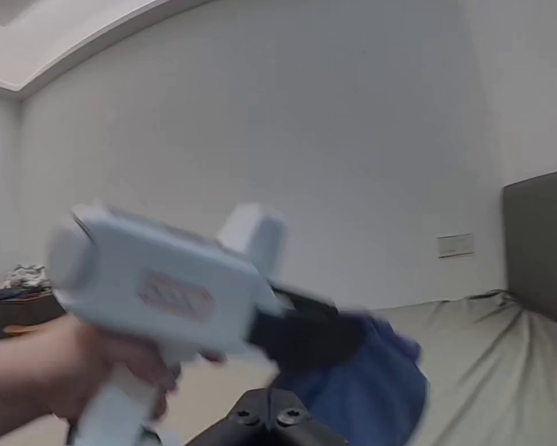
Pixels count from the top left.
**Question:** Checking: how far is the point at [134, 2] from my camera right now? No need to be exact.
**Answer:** 175 centimeters

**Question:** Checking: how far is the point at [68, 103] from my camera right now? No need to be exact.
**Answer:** 198 centimeters

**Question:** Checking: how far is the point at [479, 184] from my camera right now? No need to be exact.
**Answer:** 133 centimeters

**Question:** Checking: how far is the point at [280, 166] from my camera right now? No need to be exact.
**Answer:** 158 centimeters

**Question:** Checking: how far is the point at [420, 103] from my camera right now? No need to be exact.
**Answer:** 141 centimeters

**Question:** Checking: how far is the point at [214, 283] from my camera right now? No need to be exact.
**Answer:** 18 centimeters

